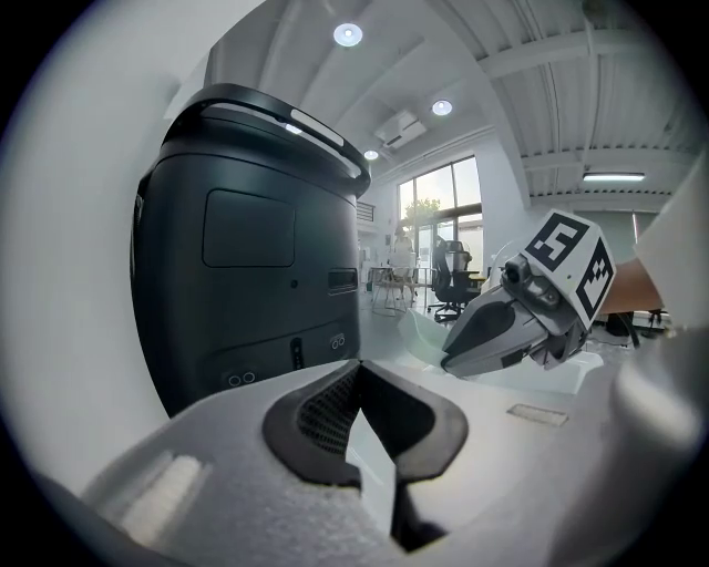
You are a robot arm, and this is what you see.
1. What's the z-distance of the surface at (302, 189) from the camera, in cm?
about 31.2cm
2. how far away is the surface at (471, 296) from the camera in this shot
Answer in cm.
about 205.3cm
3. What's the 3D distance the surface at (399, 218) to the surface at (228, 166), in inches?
about 246.6in
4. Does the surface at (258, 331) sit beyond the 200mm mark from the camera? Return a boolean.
true
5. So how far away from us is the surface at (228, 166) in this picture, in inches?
about 7.9in
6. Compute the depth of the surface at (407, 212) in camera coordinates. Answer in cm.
about 562.5cm
